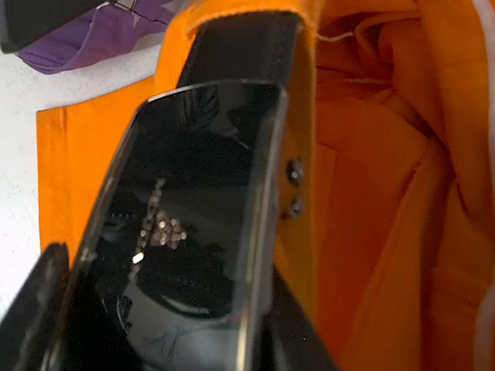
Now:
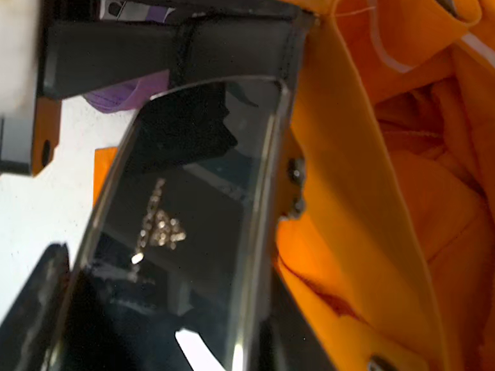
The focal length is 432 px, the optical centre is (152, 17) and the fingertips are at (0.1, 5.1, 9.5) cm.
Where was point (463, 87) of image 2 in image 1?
[427, 28]
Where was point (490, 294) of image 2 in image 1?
[442, 220]
